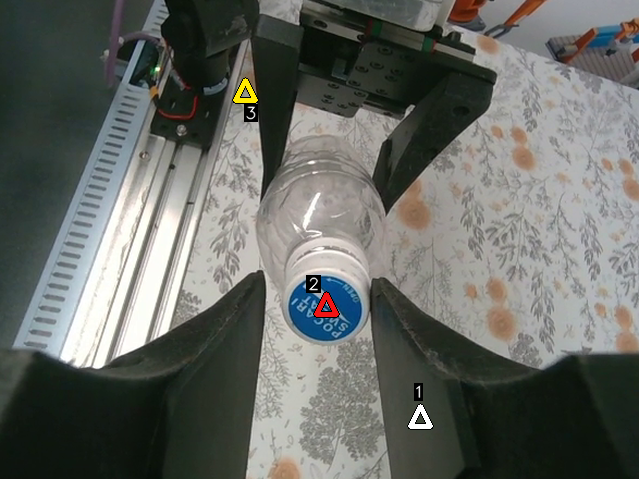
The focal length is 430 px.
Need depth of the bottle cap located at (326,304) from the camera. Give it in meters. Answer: 0.143 m
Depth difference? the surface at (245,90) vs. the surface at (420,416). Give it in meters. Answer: 0.475 m
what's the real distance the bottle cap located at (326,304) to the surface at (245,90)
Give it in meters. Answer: 0.466 m
